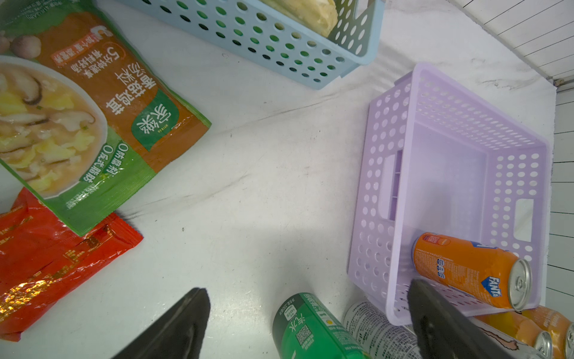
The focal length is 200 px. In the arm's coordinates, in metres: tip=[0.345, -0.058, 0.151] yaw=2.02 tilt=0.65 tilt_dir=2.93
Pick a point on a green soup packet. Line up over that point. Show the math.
Green soup packet: at (78, 108)
Where the gripper would land: (243, 233)
Offset right in the image ≈ -0.126 m
Offset up in the image ≈ 0.102 m
Image right, in the arm's axes = (cos(yaw), sin(yaw)) = (cos(2.02), sin(2.02)) = (-0.434, 0.901)
Image up, in the arm's axes = (-sin(yaw), cos(yaw)) = (-0.901, -0.434)
Move = offset right * image right + offset up * image up = -0.126 * (-0.434, 0.901) + 0.102 * (-0.901, -0.434) = (-0.037, -0.158) m
Goal = tip + move = (0.345, -0.058) + (-0.037, -0.158) = (0.308, -0.216) m
Distance to move = sqrt((-0.037)^2 + (-0.158)^2) = 0.162 m
Lined up already (within 0.02 m)? 0.162 >= 0.02, so no
